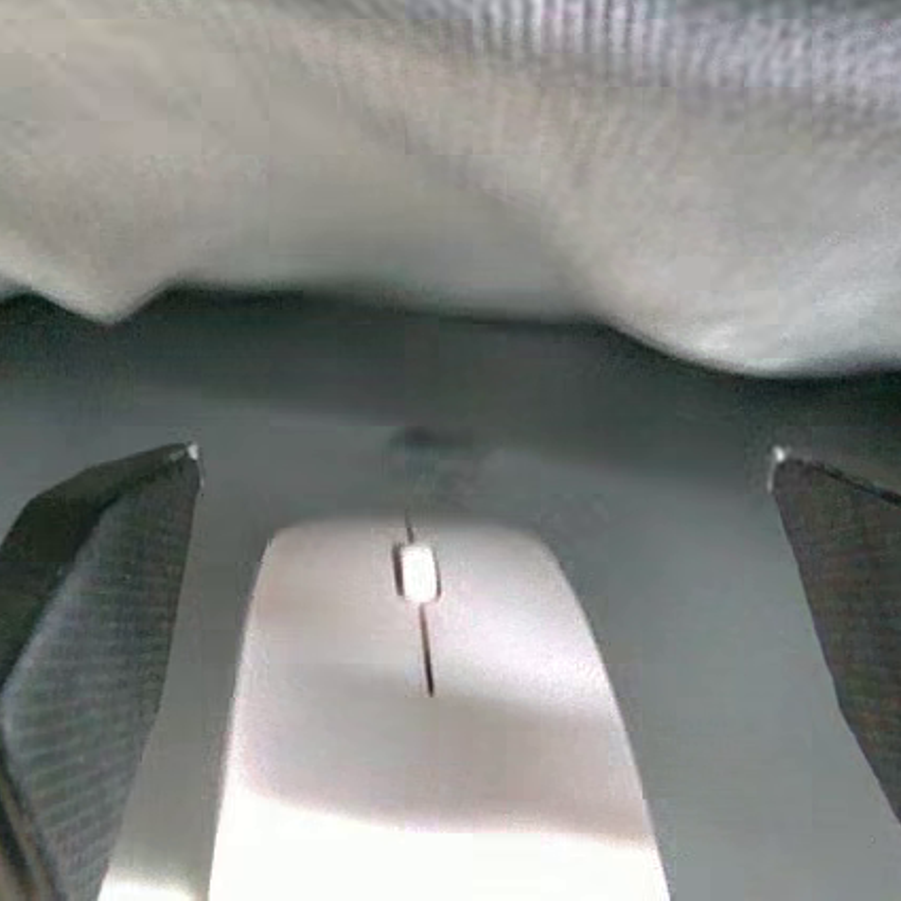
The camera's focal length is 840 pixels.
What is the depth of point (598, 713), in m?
0.112
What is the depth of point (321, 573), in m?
0.131
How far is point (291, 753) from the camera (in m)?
0.103
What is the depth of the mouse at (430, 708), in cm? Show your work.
Physical size ≈ 5.2 cm
Edges: (232, 708), (617, 708)
Size in the image = 617 - 232 = 385 px
Distance = focal length * physical size / size in the image = 840 * 5.2 / 385 = 11.3 cm
